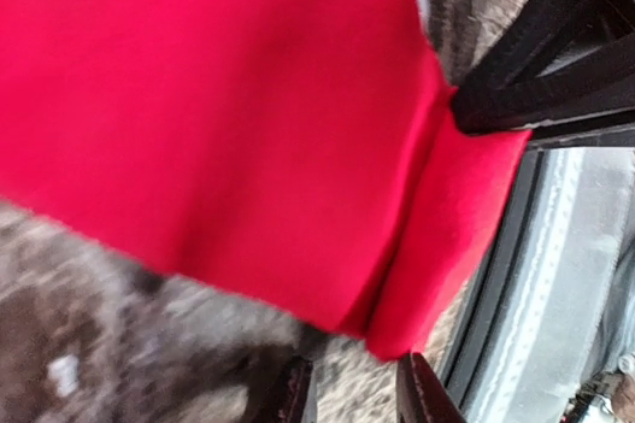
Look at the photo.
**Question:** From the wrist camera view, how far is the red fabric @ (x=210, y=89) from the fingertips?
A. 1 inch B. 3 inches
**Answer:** B

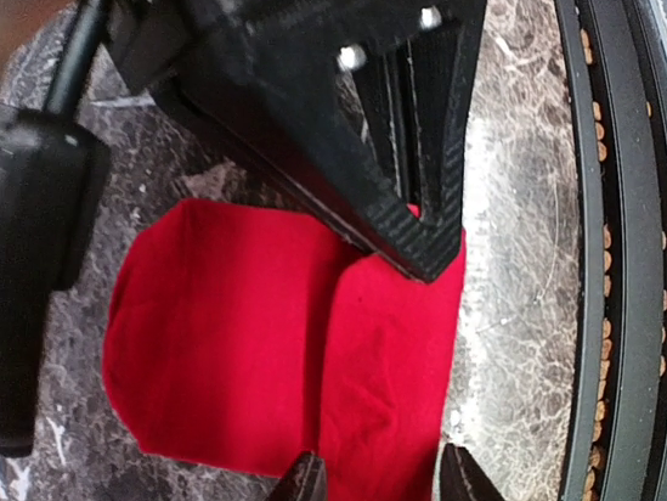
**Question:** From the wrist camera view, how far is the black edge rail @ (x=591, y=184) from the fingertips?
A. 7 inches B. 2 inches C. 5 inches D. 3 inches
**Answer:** C

